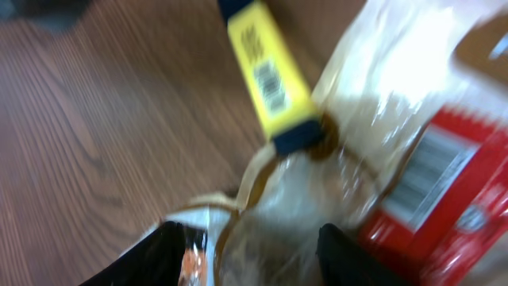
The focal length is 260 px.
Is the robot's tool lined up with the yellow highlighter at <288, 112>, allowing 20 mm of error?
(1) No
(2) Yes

1

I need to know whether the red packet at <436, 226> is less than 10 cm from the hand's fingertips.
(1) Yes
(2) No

1

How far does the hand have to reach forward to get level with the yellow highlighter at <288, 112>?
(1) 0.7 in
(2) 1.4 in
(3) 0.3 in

2

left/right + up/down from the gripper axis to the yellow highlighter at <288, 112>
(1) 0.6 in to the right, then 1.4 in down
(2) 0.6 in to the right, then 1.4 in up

2

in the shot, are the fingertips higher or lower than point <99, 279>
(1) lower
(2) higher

2

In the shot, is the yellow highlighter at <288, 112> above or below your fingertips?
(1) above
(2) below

1

